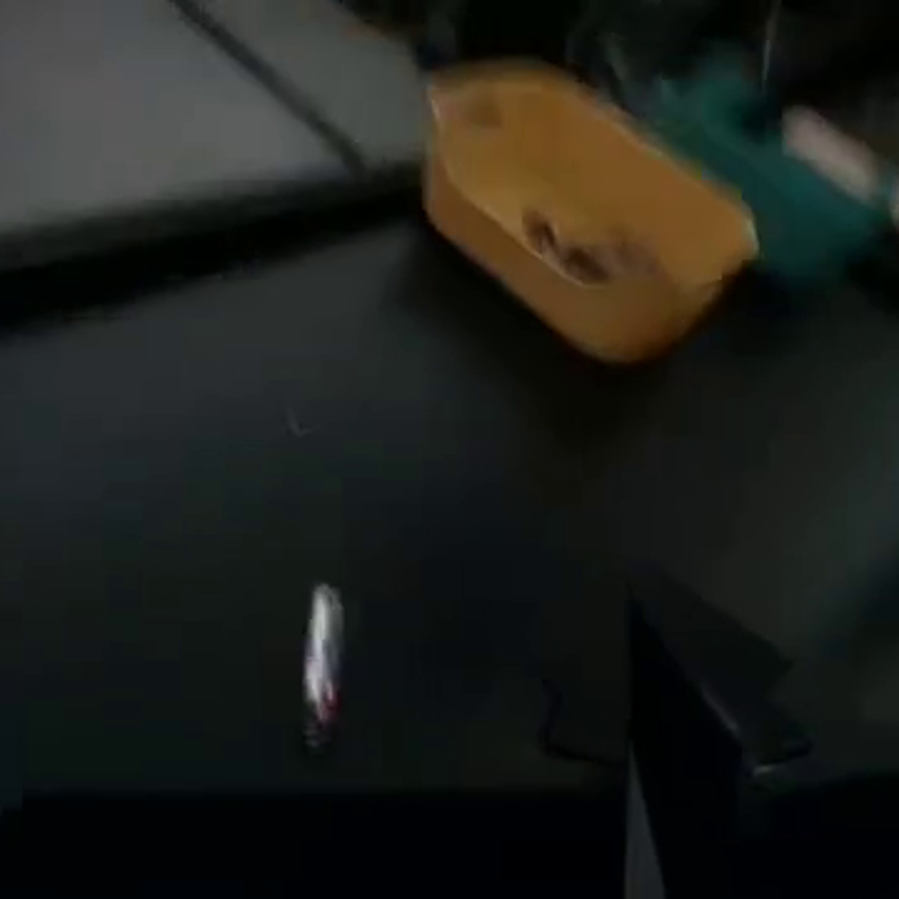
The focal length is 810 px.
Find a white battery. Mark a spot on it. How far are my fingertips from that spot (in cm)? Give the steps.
Where the fingertips would meet: at (622, 598), depth ≈ 11.0 cm
White battery: at (323, 660), depth ≈ 23.6 cm
Ahead = object depth - fingertip depth = 23.6 - 11.0 = 12.6 cm
Right of the fingertips ≈ -7.5 cm
Down from the fingertips ≈ 4.0 cm
Total distance = √(ahead² + right² + down²) = √(12.6² + (-7.5)² + 4.0²) = 15.2 cm
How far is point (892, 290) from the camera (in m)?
0.526
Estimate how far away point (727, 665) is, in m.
0.074
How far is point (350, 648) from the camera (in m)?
0.246
